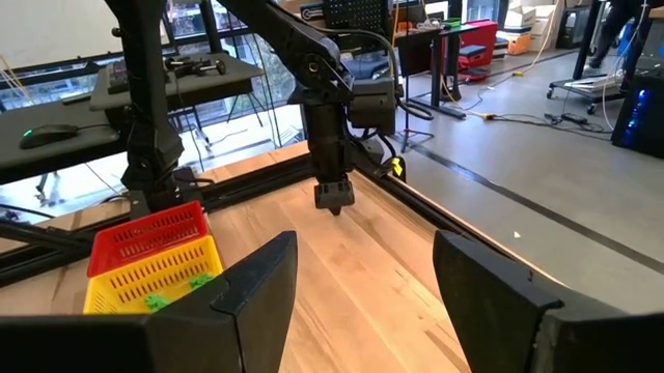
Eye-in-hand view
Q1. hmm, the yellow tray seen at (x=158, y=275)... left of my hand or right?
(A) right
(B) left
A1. (B)

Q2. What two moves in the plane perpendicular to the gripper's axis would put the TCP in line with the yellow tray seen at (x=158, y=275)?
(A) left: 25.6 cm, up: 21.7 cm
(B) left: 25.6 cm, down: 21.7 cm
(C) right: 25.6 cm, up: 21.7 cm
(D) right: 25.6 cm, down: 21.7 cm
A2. (B)

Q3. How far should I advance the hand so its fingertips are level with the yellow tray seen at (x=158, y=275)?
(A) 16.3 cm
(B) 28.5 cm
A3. (B)

